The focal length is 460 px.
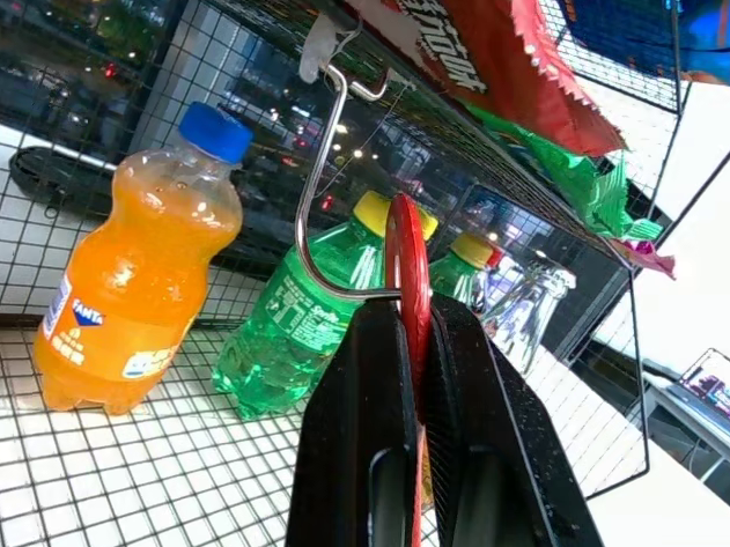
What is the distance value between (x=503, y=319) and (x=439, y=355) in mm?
207

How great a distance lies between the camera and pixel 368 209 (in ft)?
0.843

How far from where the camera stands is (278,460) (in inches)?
10.89

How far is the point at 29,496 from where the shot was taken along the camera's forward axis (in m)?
0.186

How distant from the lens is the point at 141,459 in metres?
0.228

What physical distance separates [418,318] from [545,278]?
19.7cm

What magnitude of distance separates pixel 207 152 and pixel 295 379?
14.7cm

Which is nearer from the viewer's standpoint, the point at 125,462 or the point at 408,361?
the point at 408,361

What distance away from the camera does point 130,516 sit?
0.201 metres

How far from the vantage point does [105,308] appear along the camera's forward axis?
0.203m

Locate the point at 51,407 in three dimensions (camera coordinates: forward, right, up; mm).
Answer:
(225, -156, -67)

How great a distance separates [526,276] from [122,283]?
20.9 centimetres

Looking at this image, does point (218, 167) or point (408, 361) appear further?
point (218, 167)

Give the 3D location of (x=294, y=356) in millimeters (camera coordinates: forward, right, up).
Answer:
(274, -42, -50)

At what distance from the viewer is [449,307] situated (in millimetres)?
86

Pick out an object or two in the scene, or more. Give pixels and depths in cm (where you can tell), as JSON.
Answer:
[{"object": "wire hook", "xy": [304, 214]}, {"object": "opener", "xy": [408, 292], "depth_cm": 8.2}]

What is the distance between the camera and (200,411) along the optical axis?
0.278m
